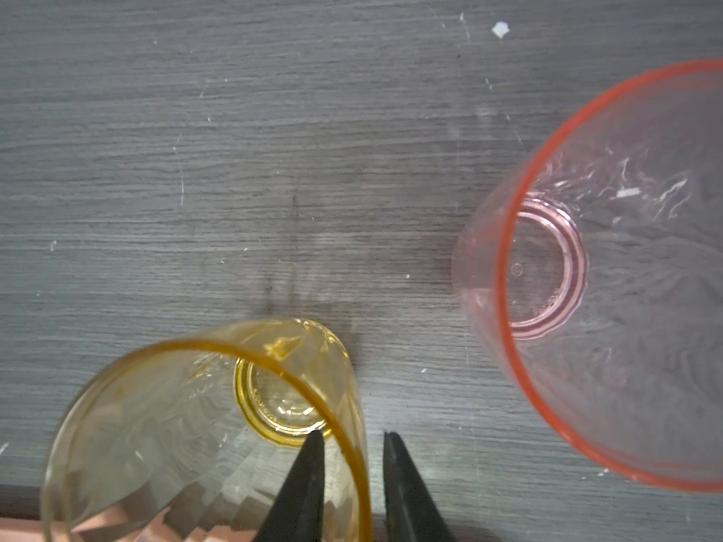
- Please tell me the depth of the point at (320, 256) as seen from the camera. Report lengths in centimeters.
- Close to 15.9 cm.
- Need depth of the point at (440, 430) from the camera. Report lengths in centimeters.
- Depth: 15.9 cm.
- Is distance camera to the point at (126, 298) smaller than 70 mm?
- No.
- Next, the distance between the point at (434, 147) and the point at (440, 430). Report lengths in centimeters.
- Approximately 13.7 cm.
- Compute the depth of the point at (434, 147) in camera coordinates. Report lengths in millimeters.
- Its depth is about 154 mm.
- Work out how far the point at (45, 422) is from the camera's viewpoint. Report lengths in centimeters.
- About 17.2 cm from the camera.
